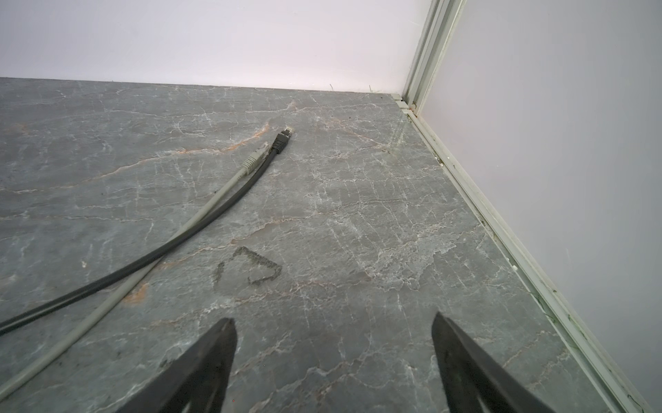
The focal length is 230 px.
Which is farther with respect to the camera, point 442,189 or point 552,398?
point 442,189

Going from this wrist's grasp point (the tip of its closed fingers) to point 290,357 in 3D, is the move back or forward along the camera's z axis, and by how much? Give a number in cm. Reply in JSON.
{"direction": "forward", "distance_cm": 5.5}

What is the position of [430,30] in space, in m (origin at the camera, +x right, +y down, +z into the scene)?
(0.158, -0.261, 0.385)

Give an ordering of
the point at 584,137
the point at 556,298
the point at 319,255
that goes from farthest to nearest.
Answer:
the point at 556,298
the point at 584,137
the point at 319,255

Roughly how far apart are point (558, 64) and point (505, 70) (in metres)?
0.059

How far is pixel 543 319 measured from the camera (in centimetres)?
18.7

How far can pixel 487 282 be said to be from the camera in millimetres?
202

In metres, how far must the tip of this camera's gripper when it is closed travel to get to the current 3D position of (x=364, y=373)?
0.079

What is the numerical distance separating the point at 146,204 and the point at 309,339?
0.593ft

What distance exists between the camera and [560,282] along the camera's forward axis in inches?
10.00

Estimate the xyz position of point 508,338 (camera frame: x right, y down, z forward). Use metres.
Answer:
(0.130, 0.098, 0.174)

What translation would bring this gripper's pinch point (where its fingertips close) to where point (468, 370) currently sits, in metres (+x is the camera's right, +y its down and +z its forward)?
(0.043, 0.000, -0.021)

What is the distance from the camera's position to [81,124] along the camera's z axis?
0.263 m

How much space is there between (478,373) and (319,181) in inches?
8.14

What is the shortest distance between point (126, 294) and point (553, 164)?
1.330ft

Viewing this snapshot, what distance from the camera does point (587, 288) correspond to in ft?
0.763

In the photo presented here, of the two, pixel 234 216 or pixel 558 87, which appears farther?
pixel 558 87

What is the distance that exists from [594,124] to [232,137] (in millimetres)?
377

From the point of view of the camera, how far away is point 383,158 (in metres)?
0.297

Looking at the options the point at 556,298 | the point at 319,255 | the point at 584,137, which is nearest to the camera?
the point at 319,255

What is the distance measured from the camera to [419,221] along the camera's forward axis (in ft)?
0.777

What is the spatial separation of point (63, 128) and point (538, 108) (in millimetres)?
531

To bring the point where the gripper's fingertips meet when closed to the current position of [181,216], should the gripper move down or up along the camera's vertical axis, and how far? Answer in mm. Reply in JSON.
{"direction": "up", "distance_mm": 36}

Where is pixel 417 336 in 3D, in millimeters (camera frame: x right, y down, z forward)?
(59, 93, 167)

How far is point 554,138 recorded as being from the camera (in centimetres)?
25.1

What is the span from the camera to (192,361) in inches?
2.68

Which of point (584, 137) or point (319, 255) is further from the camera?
point (584, 137)
